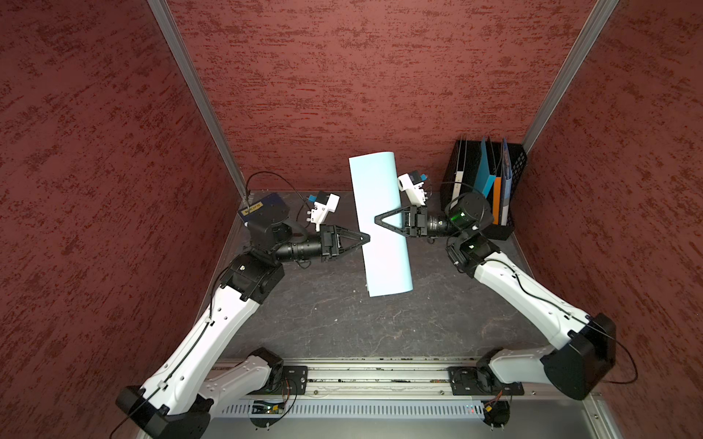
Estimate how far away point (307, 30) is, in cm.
75.7
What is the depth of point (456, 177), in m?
0.895
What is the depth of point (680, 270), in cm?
55.7
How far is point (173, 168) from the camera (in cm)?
79.3
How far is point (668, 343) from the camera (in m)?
0.577
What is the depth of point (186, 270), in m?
0.862
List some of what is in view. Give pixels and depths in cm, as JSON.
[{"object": "blue patterned book", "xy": [506, 178], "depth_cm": 86.7}, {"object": "orange book", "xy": [496, 201], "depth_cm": 93.7}, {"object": "aluminium front rail", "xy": [334, 390], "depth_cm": 74.3}, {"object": "dark blue box", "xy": [270, 212], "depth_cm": 46.6}]
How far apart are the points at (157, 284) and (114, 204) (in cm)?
25.4
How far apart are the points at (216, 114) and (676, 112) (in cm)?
127.6
